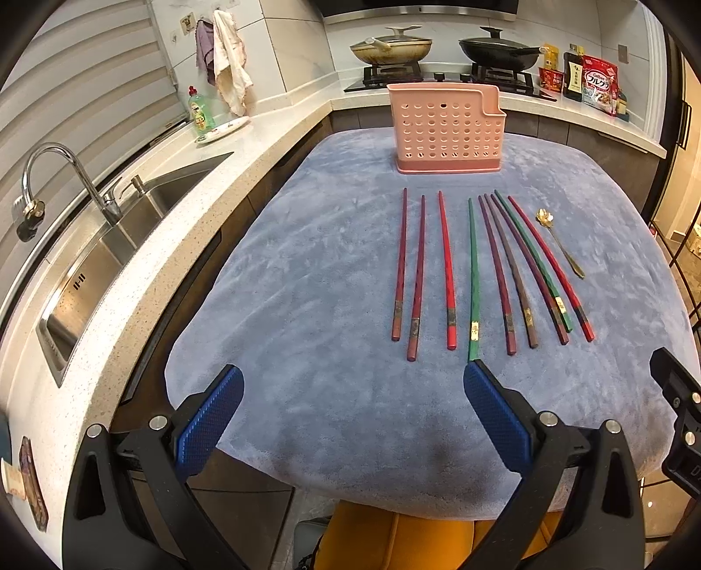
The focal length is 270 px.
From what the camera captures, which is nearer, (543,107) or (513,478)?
(513,478)

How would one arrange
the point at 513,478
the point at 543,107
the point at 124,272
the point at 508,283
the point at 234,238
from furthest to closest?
the point at 543,107 > the point at 234,238 > the point at 124,272 > the point at 508,283 > the point at 513,478

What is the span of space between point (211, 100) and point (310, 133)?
538 mm

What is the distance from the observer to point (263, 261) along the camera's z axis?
33.3cm

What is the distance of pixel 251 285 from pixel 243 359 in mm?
98

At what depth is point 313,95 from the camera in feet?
2.725

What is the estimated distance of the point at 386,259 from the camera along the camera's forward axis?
0.297 metres

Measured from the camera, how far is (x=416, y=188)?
1.245ft

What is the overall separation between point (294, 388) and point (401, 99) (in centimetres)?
39.0

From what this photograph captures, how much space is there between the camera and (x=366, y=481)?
16.2 centimetres

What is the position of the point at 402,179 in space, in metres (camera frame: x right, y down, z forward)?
(0.082, -0.169, 0.404)

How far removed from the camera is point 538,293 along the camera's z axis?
233 millimetres

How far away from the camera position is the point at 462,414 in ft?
0.596

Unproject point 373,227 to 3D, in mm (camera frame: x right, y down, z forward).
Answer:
(27, -72, 335)

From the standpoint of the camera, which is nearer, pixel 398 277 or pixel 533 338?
pixel 533 338

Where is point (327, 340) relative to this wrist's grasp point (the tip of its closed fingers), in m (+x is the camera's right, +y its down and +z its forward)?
(-0.022, 0.017, 0.115)

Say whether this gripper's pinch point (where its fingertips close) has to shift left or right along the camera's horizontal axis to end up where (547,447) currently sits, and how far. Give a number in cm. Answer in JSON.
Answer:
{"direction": "right", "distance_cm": 5.6}

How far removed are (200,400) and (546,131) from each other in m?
1.008

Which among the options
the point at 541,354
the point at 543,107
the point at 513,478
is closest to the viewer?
the point at 513,478

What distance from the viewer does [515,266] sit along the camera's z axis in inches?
10.10

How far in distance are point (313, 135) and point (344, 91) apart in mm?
298

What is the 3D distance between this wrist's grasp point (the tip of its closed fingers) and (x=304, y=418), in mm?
111

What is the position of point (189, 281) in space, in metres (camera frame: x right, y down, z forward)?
(-0.225, -0.004, 0.328)

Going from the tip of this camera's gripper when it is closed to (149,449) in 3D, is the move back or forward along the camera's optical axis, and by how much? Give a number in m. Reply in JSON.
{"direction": "back", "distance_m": 0.081}

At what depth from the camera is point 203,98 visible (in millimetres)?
734

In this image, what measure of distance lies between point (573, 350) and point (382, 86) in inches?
36.55

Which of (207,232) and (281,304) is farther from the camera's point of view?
(207,232)
